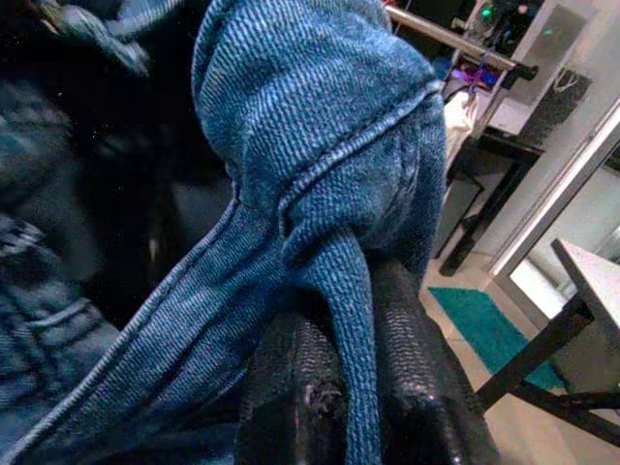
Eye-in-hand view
Query: Need depth of the point at (263, 283) from the camera.
Result: around 96mm
Query: Need depth of the point at (343, 259) from the camera.
Result: around 64mm
Query: Need depth of the point at (410, 306) from the camera.
Result: around 71mm
Query: Need depth of the point at (222, 97) from the camera.
Result: around 76mm
Query: Need depth of the point at (231, 161) from the camera.
Result: around 88mm
